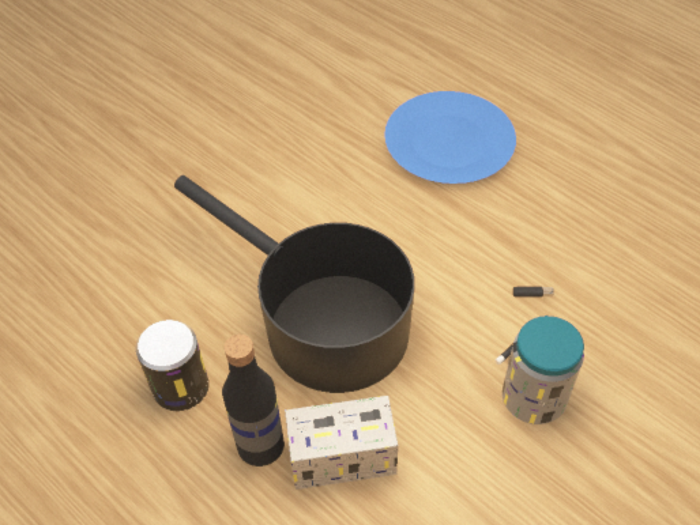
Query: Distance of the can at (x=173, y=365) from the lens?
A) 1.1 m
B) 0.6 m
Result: A) 1.1 m
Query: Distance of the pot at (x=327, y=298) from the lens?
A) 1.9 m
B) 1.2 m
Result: B) 1.2 m
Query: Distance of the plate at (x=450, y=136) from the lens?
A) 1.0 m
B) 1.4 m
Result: B) 1.4 m
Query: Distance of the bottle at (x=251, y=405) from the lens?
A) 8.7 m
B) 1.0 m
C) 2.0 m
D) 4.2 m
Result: B) 1.0 m
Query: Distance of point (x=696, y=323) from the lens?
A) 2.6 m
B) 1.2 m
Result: B) 1.2 m
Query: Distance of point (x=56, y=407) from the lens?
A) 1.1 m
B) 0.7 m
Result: A) 1.1 m
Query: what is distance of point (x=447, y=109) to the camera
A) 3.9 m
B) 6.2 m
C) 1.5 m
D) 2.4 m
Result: C) 1.5 m
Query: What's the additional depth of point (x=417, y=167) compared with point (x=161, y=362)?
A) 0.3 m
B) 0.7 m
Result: A) 0.3 m
